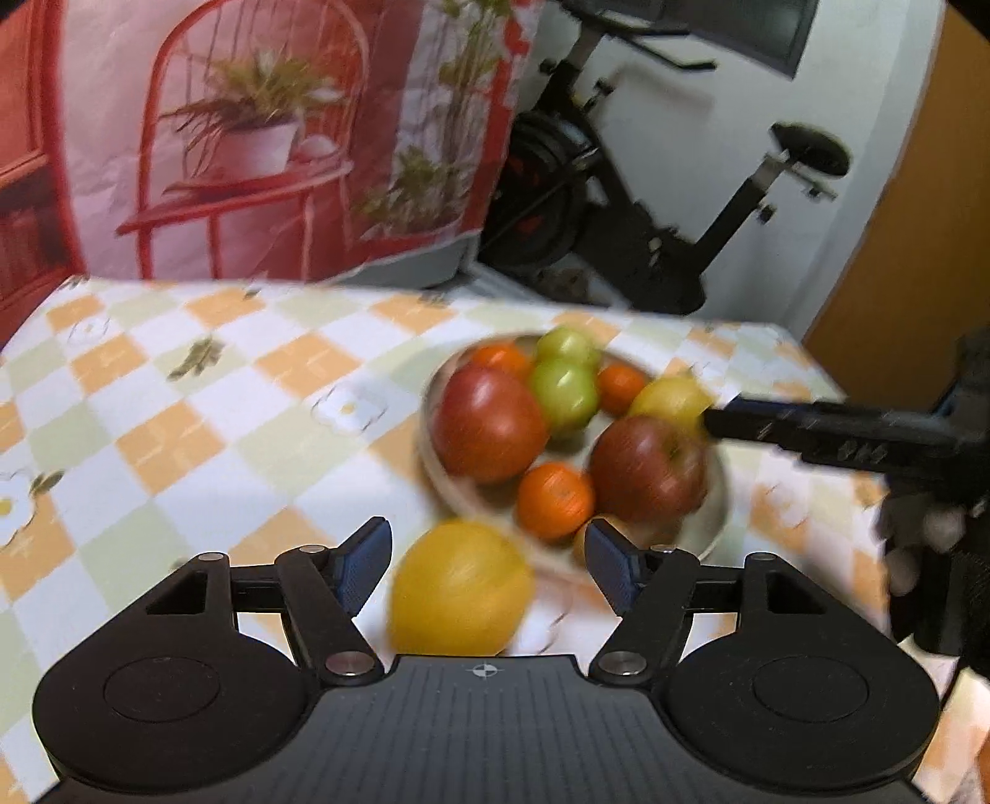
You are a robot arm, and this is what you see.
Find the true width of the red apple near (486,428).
Around 57 mm across.
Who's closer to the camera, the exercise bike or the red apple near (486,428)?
Pretty sure it's the red apple.
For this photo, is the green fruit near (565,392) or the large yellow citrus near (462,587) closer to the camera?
The large yellow citrus is closer.
